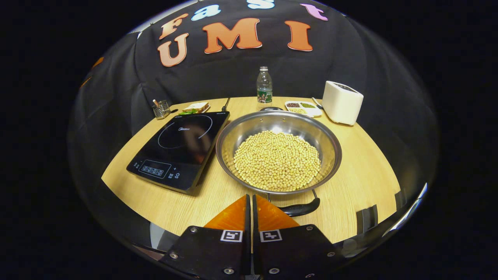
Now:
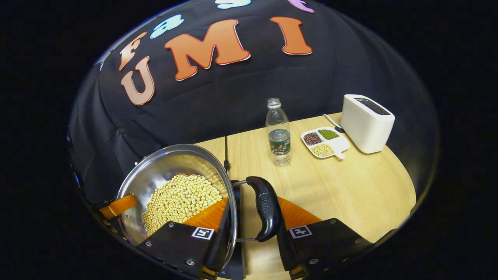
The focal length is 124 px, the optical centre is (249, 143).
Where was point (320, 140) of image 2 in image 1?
[299, 106]
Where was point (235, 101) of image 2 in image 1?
[243, 75]
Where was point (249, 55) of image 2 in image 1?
[261, 45]
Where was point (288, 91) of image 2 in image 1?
[286, 75]
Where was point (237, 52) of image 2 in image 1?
[253, 42]
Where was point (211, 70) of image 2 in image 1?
[232, 50]
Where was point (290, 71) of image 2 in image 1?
[290, 60]
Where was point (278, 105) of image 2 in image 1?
[266, 69]
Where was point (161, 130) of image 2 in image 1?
[178, 88]
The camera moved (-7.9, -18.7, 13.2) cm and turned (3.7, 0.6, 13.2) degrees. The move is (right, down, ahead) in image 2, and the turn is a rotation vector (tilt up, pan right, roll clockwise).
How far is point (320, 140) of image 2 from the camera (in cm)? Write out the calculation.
In image 1: (299, 106)
Lens distortion: too large to triangulate
Depth ≈ 38.8 cm
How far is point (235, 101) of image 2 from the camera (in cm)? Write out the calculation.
In image 1: (243, 75)
Lens distortion: too large to triangulate
Depth ≈ 55.6 cm
